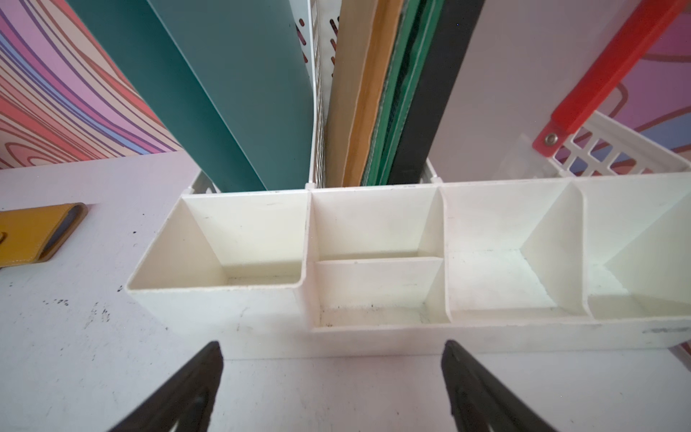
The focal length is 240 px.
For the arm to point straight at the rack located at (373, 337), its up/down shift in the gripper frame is 4 cm down.
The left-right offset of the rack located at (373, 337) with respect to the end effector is 2 cm to the right.
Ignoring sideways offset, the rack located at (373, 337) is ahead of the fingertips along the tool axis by 4 cm.
